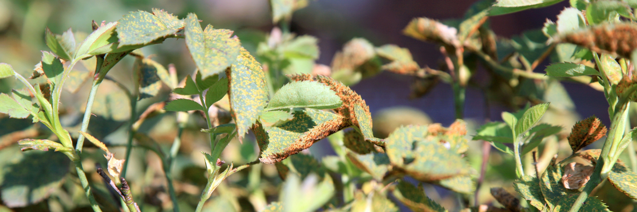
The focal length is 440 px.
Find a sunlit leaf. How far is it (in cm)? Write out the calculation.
Pixel: (246, 91)
Opposite edges: (242, 136), (246, 50)
Size in the image = √((246 − 242)² + (136 − 50)²) = 86 px
Physical size ≈ 3.0 cm
Distance from the camera = focal length × physical size ÷ size in the image = 440 × 3.0 ÷ 86 = 15.3 cm
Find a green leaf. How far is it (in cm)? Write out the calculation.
Pixel: (296, 133)
Opposite edges: (259, 148), (341, 116)
Size in the image = √((341 − 259)² + (148 − 116)²) = 88 px
Physical size ≈ 3.6 cm
Distance from the camera = focal length × physical size ÷ size in the image = 440 × 3.6 ÷ 88 = 18.0 cm
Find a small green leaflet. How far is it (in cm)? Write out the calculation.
Pixel: (304, 97)
Opposite edges: (270, 99), (337, 95)
Size in the image = √((337 − 270)² + (99 − 95)²) = 67 px
Physical size ≈ 2.6 cm
Distance from the camera = focal length × physical size ÷ size in the image = 440 × 2.6 ÷ 67 = 17.1 cm
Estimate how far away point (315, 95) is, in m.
0.171
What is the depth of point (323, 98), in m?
0.171
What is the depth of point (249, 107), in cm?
15.1
